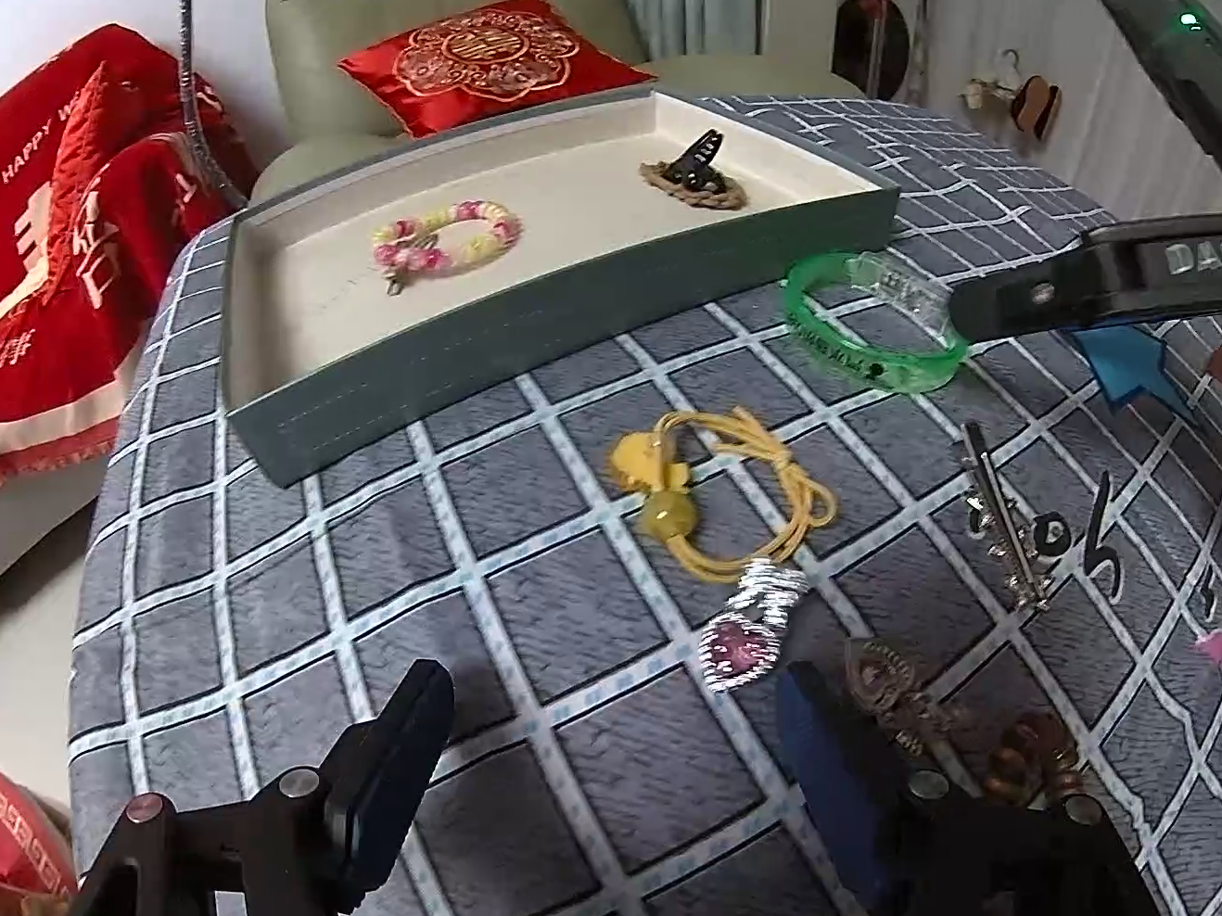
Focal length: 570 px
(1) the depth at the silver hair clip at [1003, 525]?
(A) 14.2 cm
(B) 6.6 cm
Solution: (A)
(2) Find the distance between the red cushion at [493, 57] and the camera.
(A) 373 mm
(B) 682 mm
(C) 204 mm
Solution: (B)
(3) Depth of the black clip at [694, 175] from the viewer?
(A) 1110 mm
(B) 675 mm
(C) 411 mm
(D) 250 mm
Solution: (D)
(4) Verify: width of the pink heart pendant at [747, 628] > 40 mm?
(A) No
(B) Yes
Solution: (A)
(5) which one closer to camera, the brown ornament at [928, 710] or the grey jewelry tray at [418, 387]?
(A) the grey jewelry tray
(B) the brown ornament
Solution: (B)
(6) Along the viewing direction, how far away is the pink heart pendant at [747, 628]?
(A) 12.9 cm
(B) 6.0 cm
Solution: (A)
